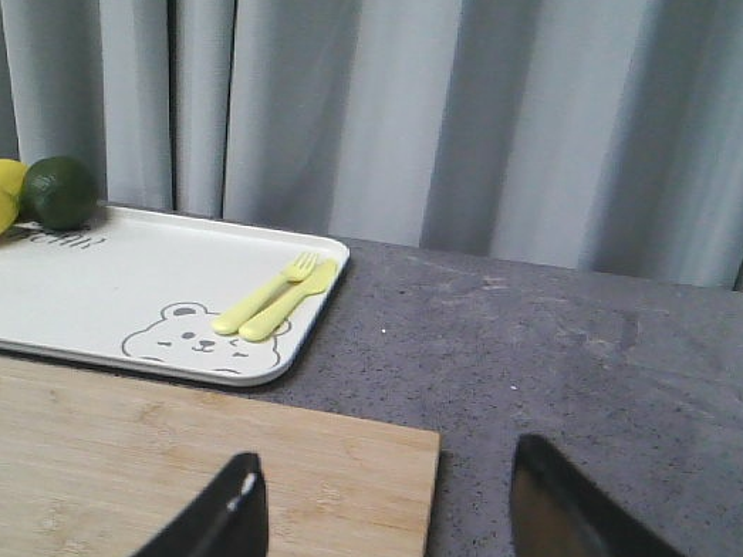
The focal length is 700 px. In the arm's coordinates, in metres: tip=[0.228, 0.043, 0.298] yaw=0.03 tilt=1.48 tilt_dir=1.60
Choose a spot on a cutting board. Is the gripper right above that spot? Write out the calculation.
Cutting board: at (70, 463)
Where the gripper would land: below the picture
Error right in the picture ≈ -0.161 m
Error up in the picture ≈ 0.209 m
Picture right, in the arm's axes = (cos(yaw), sin(yaw)) = (cos(0.03), sin(0.03)) = (1.000, 0.030)
Picture up, in the arm's axes = (-sin(yaw), cos(yaw)) = (-0.030, 1.000)
Move = error right × picture right + error up × picture up = -0.161 × (1.000, 0.030) + 0.209 × (-0.030, 1.000) = (-0.167, 0.204) m
New position = tip + move = (0.228, 0.043) + (-0.167, 0.204) = (0.061, 0.247) m
Distance to move = √((-0.167)² + 0.204²) = 0.264 m
Lined up (within 0.02 m)? 0.264 ≥ 0.02, so no
